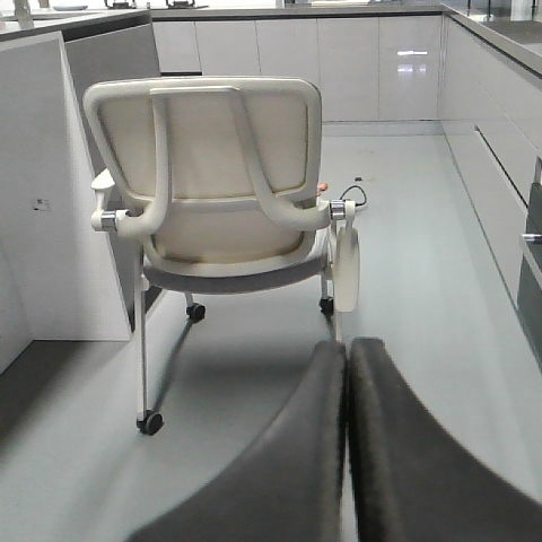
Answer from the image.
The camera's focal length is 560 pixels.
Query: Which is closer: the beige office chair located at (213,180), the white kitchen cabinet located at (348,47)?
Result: the beige office chair
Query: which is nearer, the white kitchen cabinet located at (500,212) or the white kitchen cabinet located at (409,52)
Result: the white kitchen cabinet located at (500,212)
